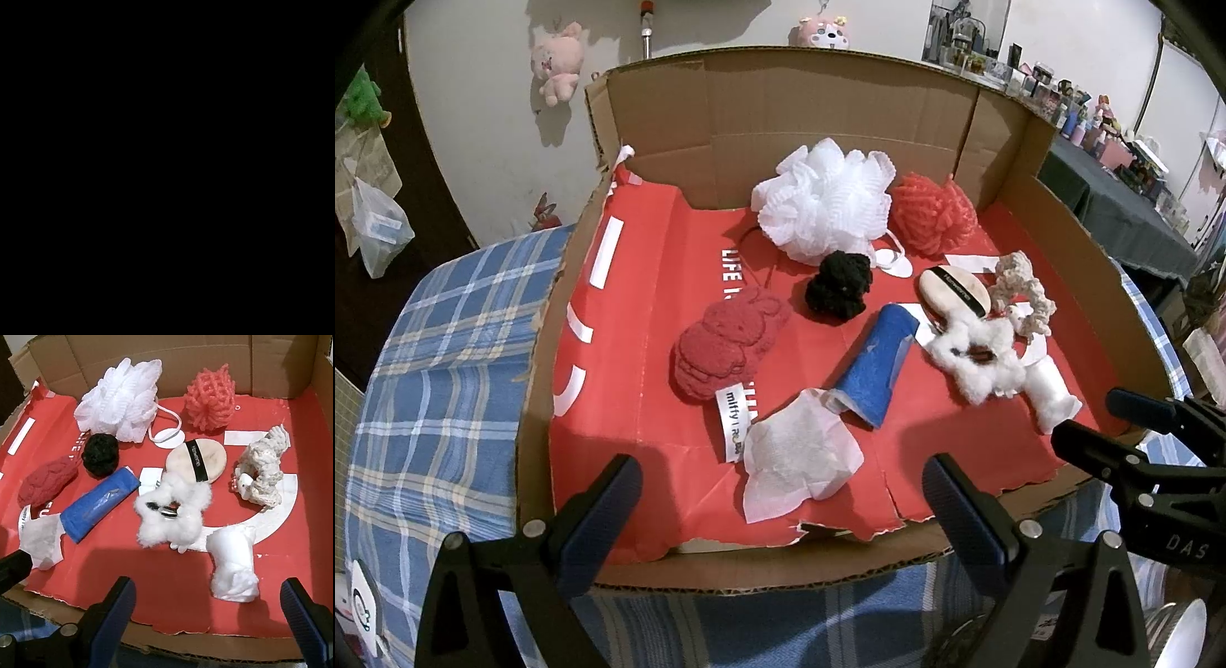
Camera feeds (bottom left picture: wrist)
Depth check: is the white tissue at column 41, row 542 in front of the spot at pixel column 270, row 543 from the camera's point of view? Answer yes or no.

no

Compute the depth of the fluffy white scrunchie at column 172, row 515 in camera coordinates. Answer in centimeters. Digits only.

17.9

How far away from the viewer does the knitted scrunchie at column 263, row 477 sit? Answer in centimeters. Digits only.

15.5

